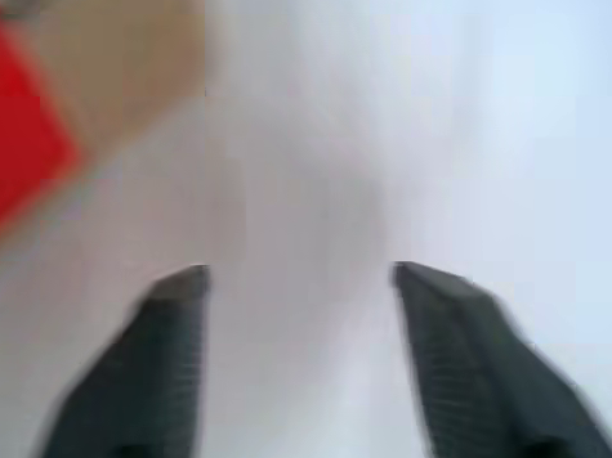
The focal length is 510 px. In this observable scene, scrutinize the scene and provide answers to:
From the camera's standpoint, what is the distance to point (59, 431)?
0.197ft

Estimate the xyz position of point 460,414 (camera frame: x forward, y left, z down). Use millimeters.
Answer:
(71, -21, 26)

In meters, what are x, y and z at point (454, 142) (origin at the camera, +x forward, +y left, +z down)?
(0.144, -0.041, -0.024)

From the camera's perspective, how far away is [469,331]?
0.233 feet

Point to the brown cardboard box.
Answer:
[95, 36]

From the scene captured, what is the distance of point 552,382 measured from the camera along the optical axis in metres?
0.066

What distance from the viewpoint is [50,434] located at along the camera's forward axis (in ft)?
0.198

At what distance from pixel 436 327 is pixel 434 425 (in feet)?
0.053

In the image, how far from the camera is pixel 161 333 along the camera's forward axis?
70 millimetres

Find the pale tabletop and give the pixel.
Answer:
(494, 100)

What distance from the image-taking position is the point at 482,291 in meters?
0.080

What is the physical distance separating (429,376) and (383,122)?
8.2 cm

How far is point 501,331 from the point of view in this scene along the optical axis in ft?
0.234

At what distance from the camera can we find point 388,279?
11.8 cm
